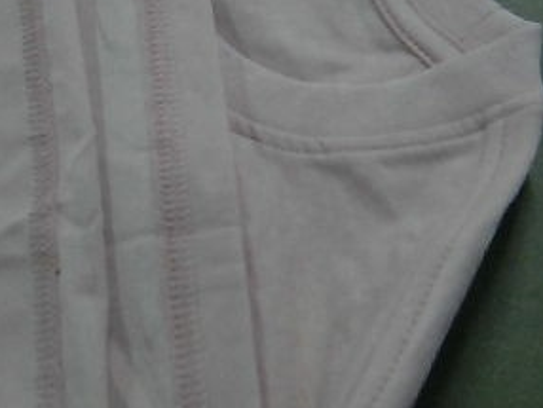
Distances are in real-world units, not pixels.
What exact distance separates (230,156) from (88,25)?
0.061m

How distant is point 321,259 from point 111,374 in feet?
0.188

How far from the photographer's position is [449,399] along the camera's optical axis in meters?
0.202

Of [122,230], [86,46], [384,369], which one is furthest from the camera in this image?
[86,46]

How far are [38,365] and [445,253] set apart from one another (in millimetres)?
101

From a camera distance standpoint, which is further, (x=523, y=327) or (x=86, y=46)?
(x=86, y=46)

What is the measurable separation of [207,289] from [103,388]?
34 millimetres

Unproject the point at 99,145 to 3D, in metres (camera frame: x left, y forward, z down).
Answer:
(0.046, 0.231, -0.016)

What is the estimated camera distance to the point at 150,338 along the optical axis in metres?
0.209

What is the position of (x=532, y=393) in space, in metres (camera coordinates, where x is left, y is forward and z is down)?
(-0.057, 0.200, 0.041)

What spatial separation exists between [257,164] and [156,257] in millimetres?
35

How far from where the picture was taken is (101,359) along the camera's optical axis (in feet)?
0.692

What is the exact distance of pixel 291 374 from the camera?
20.6 centimetres

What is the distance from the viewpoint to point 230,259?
0.703ft

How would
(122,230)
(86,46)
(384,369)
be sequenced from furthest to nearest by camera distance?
(86,46) > (122,230) > (384,369)

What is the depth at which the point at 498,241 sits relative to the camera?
0.691 ft

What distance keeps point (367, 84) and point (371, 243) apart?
0.042m

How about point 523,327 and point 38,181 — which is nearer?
point 523,327

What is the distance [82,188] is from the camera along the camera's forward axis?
0.745 feet

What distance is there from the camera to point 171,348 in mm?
207

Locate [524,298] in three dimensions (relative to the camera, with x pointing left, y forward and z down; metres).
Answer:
(-0.057, 0.206, 0.021)

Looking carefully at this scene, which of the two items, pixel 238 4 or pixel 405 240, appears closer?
pixel 405 240

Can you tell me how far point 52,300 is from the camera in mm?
218
